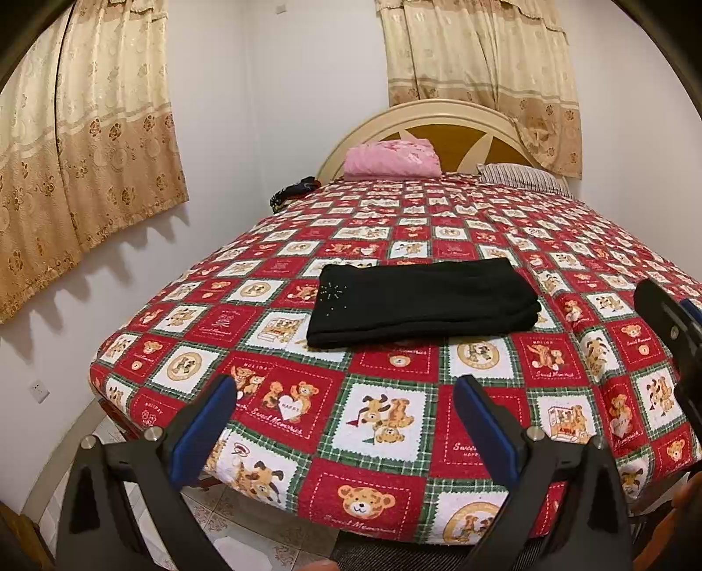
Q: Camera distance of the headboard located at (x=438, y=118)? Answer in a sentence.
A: Seen from the camera, the headboard located at (x=438, y=118) lies at a depth of 1.42 m.
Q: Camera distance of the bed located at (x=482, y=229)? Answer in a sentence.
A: Seen from the camera, the bed located at (x=482, y=229) lies at a depth of 0.60 m.
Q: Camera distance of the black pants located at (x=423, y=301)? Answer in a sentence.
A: Seen from the camera, the black pants located at (x=423, y=301) lies at a depth of 0.32 m.
